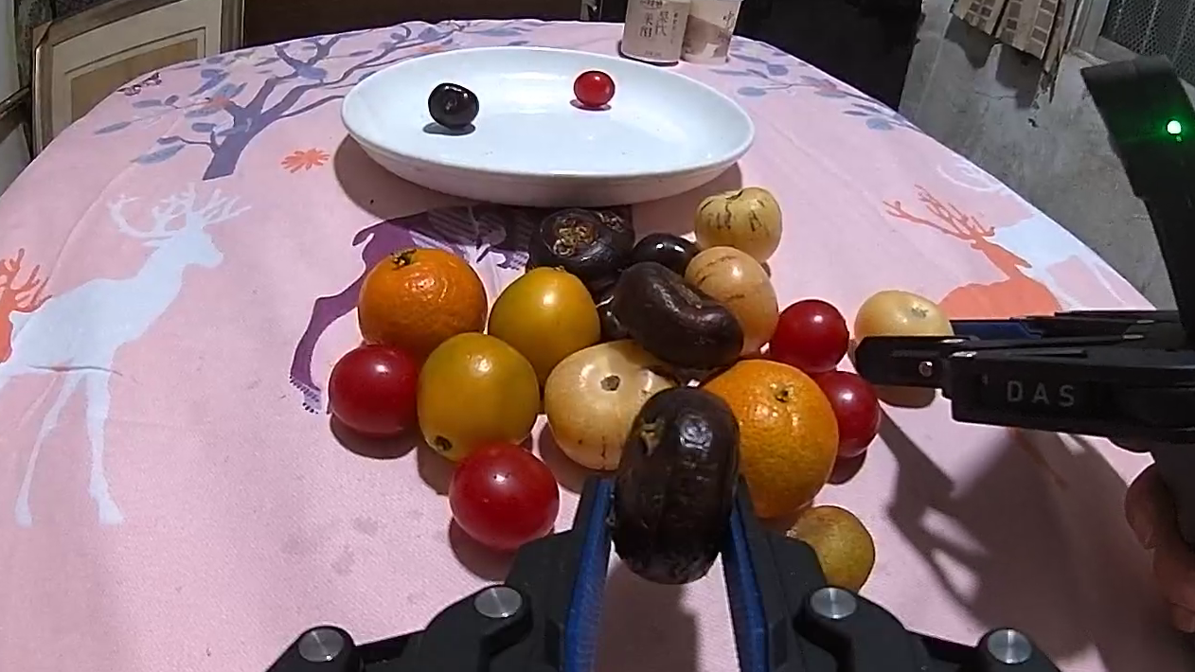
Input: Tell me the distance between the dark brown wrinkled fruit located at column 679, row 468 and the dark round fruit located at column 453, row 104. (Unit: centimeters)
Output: I get 30.1 cm.
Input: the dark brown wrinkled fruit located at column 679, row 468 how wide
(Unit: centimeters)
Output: It measures about 2.2 cm.
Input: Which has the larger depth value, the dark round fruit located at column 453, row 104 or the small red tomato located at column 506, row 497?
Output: Farther: the dark round fruit
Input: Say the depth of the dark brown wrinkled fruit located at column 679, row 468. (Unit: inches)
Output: Estimated at 4.1 in.
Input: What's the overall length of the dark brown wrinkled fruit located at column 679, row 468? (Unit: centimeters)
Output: I'd say 3.8 cm.
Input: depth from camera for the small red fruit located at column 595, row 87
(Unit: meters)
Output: 0.390 m, roughly.
